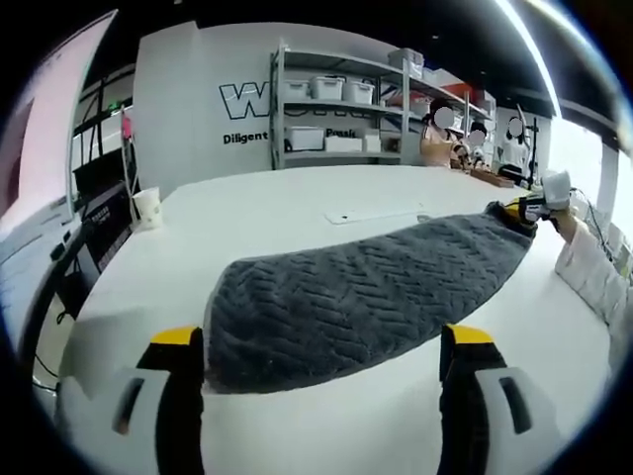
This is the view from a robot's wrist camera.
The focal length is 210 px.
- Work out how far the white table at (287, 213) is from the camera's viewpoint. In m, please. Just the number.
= 0.426
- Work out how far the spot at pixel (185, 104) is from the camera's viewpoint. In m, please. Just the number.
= 1.640
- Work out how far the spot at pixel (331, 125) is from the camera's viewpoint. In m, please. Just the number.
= 2.468
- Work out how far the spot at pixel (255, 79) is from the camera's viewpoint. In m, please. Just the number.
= 1.855
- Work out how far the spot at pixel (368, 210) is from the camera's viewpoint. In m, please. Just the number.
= 0.440
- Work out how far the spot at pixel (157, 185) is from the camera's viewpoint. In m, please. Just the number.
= 1.856
